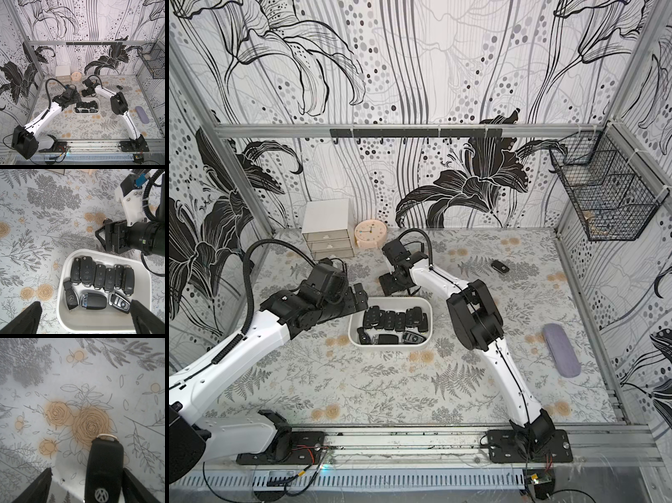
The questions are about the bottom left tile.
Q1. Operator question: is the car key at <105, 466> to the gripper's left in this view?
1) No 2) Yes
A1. 1)

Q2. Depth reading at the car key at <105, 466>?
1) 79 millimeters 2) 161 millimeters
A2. 1)

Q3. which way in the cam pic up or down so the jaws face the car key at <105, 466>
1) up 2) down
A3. 1)

